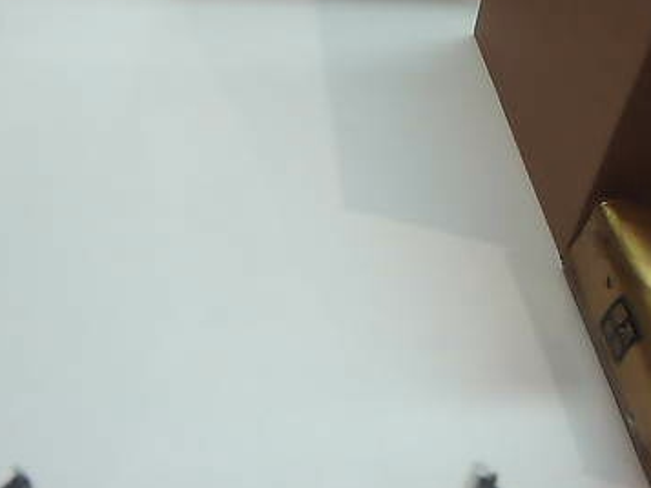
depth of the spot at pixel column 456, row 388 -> About 41.7 cm.
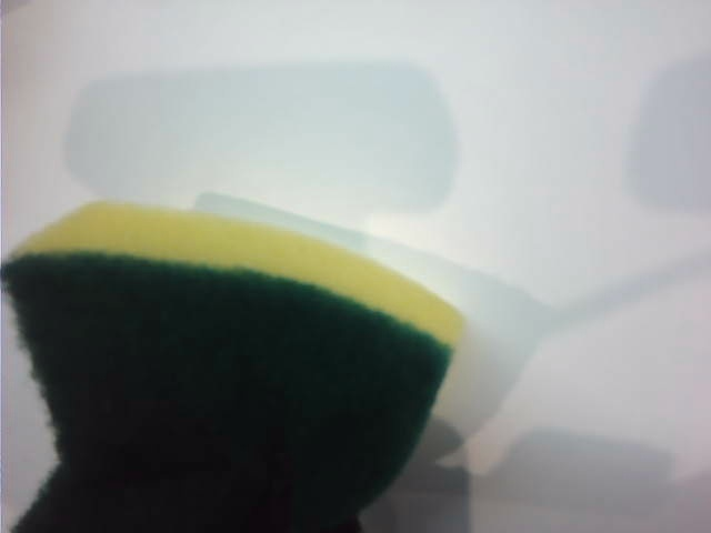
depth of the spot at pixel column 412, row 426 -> About 9.7 cm.
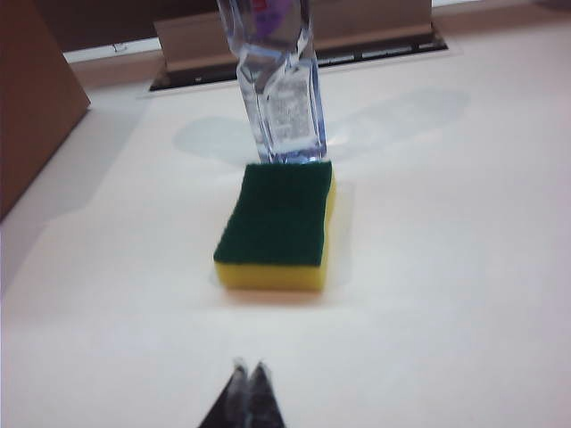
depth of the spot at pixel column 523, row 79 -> About 40.2 cm.
